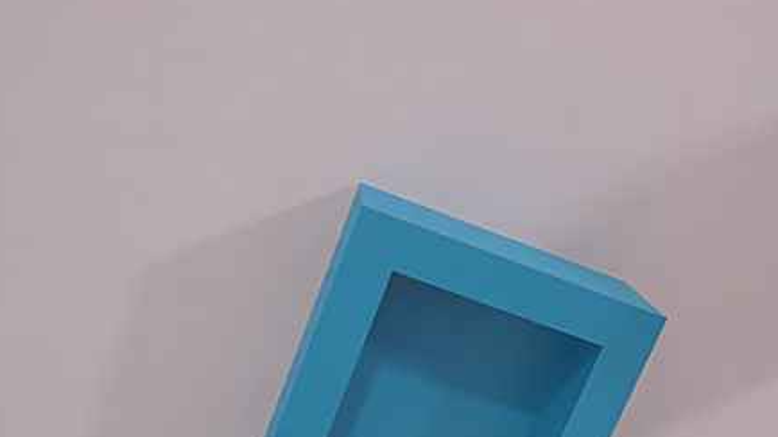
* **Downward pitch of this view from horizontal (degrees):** 79 deg
